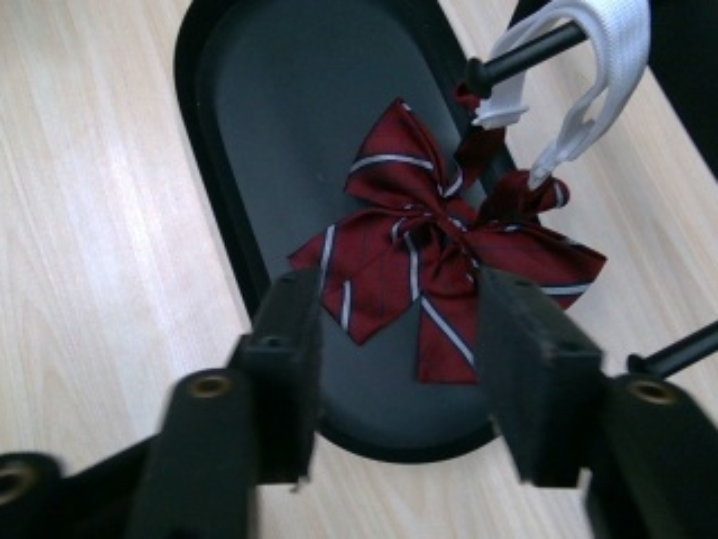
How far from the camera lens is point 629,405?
6.4 cm

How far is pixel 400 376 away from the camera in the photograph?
268mm

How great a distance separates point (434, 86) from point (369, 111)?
0.042 m

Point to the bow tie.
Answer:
(416, 252)

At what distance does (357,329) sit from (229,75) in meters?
0.173

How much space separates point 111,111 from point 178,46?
58 millimetres

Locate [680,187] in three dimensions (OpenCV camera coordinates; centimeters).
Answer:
(18.6, -4.7, 28.2)

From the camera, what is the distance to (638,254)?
0.912 ft

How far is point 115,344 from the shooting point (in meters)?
0.276

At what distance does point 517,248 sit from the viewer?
22.7cm

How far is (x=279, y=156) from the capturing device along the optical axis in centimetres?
28.8

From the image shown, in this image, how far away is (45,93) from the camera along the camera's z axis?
30.0 cm

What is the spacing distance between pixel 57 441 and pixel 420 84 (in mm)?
293

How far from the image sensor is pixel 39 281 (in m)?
0.282

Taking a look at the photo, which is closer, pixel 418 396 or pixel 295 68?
pixel 418 396

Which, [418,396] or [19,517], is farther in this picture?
[418,396]

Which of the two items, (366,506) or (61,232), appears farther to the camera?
(61,232)

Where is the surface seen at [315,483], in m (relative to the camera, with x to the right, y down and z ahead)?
(-0.024, 0.116, 0.262)
